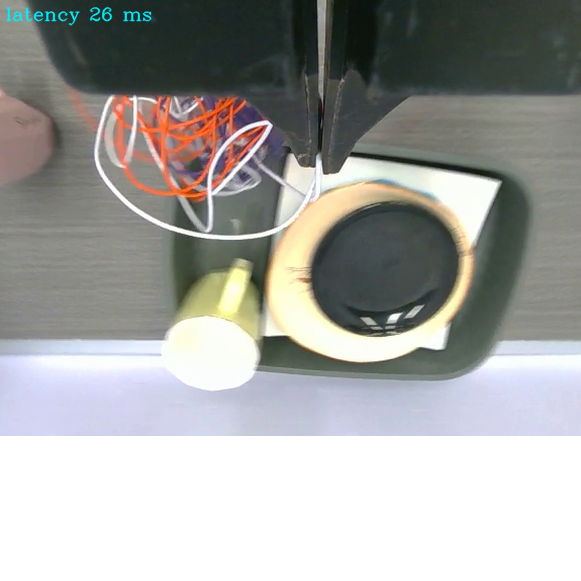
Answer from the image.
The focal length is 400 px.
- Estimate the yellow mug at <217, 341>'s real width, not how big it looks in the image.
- 8.0 centimeters.
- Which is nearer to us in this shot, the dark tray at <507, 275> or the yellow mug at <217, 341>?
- The yellow mug.
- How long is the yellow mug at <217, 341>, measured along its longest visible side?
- 11.3 centimeters.
